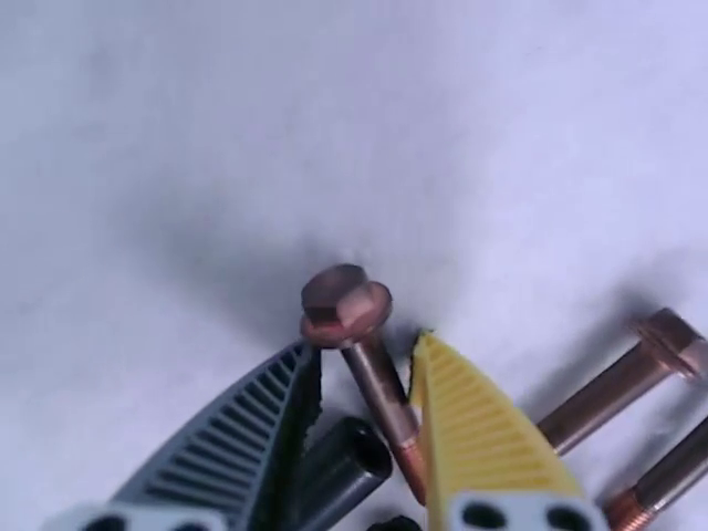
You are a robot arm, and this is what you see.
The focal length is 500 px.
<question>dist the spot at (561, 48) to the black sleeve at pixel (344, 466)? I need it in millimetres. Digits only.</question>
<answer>104</answer>
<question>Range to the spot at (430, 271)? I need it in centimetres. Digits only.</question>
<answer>11.7</answer>
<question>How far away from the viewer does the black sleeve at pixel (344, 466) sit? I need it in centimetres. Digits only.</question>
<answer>12.1</answer>
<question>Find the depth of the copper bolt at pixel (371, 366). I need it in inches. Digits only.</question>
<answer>4.4</answer>
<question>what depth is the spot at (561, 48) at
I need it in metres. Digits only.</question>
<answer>0.101</answer>
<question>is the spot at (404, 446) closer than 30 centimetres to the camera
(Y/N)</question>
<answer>Y</answer>
